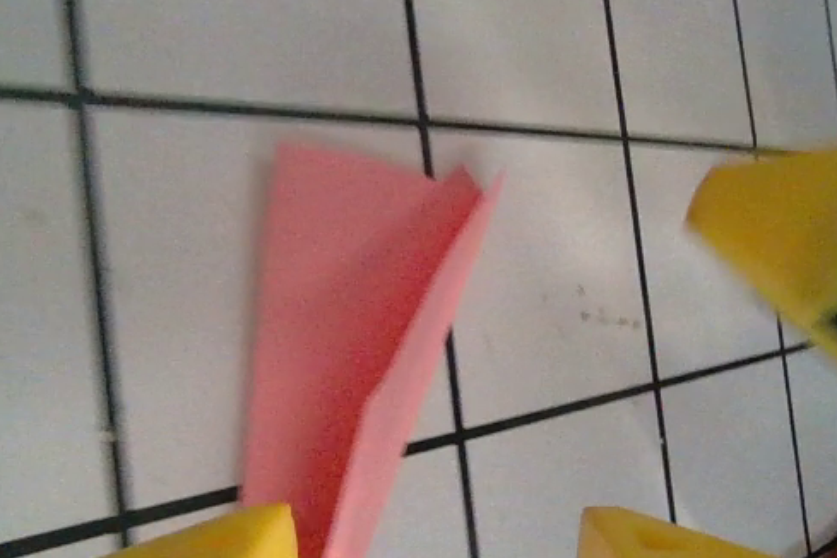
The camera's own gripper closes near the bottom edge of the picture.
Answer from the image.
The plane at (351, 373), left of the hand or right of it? left
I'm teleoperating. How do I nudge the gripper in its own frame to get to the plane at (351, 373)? left 0.9 inches; down 1.4 inches; forward 3.7 inches
